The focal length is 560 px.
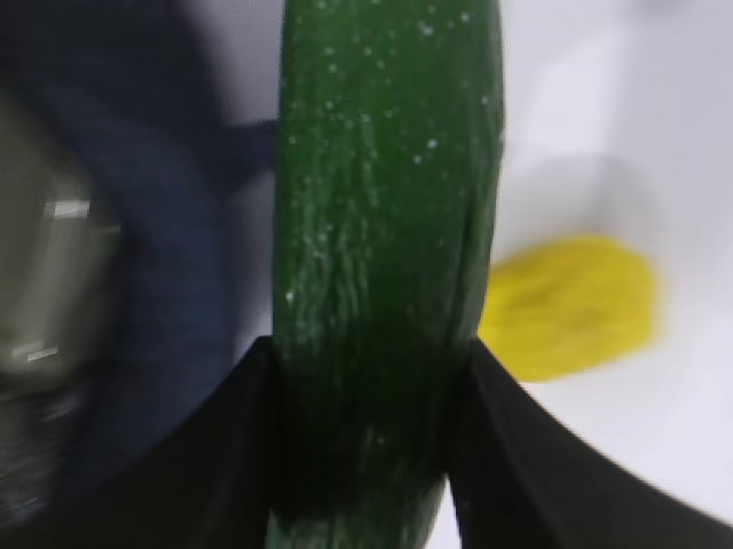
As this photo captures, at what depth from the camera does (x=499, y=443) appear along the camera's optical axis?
0.078 metres

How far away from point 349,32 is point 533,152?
0.464ft

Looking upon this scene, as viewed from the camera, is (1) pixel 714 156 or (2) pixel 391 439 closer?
(2) pixel 391 439

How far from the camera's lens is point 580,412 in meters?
0.217

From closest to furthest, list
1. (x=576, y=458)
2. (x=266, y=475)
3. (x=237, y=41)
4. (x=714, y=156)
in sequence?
(x=576, y=458) < (x=266, y=475) < (x=714, y=156) < (x=237, y=41)

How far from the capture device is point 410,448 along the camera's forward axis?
0.093m

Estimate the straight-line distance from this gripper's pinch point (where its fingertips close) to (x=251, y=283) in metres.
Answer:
0.143

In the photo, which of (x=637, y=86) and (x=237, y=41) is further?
(x=237, y=41)

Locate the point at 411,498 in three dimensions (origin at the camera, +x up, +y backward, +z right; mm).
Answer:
(-42, -96, 7)

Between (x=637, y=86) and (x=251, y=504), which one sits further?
(x=637, y=86)

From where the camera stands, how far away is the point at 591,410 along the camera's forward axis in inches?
8.46

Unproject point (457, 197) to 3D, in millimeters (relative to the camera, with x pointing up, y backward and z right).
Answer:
(8, -82, 13)

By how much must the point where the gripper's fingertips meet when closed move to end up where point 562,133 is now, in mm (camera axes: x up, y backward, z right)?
(68, -79, 70)

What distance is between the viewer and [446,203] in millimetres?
82

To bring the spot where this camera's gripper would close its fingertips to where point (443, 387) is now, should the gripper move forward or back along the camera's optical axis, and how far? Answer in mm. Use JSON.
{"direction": "back", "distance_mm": 28}

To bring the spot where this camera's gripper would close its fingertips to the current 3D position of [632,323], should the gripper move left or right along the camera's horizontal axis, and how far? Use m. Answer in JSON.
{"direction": "right", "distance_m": 0.084}

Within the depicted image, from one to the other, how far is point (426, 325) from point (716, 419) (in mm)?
165

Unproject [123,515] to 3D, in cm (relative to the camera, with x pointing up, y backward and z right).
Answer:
(-2.8, -6.1, -2.6)

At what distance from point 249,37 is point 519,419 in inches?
8.16

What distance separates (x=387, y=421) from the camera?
91 millimetres

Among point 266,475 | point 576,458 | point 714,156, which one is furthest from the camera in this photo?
point 714,156

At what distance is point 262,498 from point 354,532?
0.68 inches

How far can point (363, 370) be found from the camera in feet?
0.289

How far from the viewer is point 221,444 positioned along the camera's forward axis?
0.078 m

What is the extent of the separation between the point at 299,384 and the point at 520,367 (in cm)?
11.7

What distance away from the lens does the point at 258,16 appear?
0.236 metres

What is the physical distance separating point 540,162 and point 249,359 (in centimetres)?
14.2
